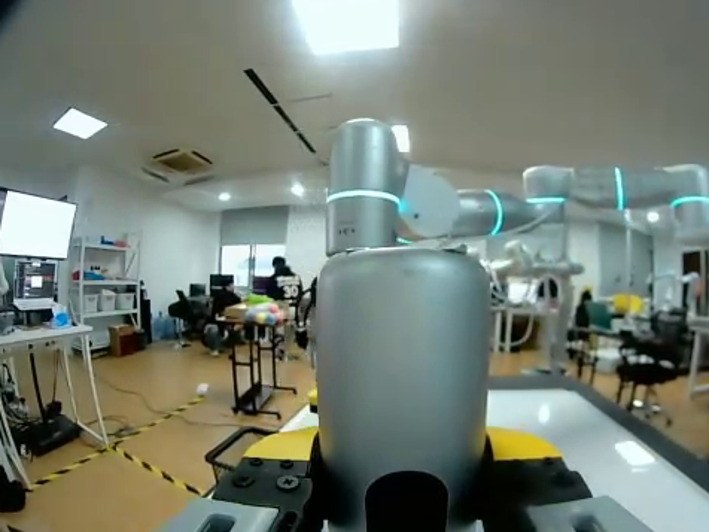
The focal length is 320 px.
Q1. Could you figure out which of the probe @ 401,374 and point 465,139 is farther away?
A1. point 465,139

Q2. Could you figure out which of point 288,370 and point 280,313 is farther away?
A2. point 288,370

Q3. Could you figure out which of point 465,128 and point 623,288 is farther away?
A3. point 623,288

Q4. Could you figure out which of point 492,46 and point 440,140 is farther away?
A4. point 440,140

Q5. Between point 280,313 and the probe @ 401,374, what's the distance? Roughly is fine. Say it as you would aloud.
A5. seven feet

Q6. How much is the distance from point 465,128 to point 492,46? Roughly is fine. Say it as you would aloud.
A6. four feet

